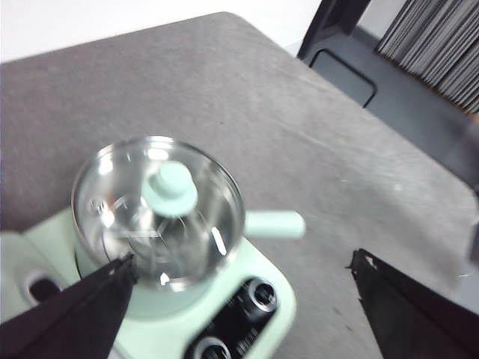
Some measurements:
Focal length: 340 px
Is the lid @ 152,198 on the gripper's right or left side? Left.
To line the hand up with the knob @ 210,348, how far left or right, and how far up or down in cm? 3.3 centimeters to the left, then 18.9 centimeters down.
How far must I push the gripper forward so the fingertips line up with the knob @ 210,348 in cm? 13.9 centimeters.
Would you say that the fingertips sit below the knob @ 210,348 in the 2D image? No.
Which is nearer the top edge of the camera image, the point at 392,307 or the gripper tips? The gripper tips.
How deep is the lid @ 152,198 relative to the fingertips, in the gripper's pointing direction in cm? 16.5 centimeters.
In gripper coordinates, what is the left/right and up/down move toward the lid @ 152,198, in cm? 8.2 centimeters to the left, then 4.7 centimeters down.
